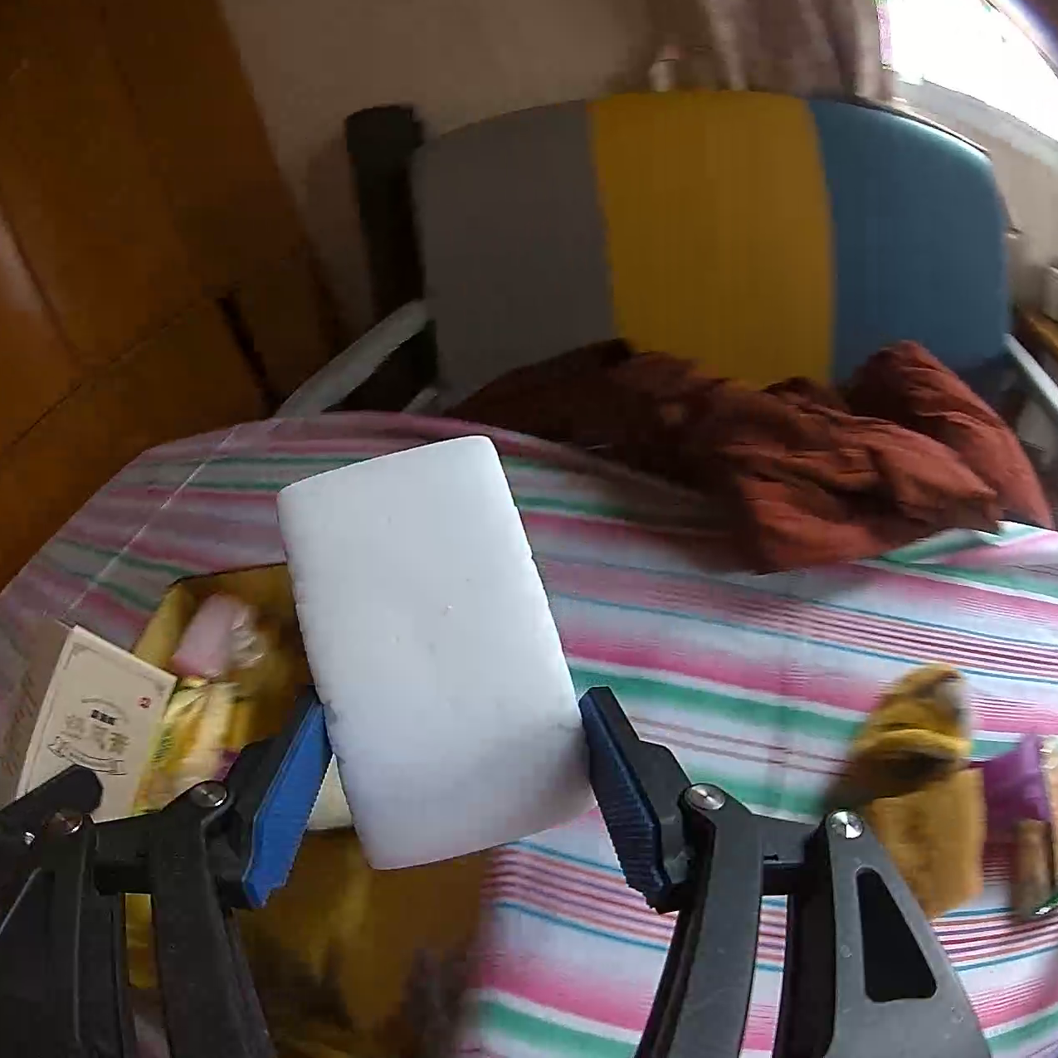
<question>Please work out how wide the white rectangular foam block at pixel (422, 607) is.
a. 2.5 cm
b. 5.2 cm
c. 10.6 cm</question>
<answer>b.</answer>
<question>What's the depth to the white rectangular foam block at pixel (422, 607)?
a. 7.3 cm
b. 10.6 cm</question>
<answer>b.</answer>
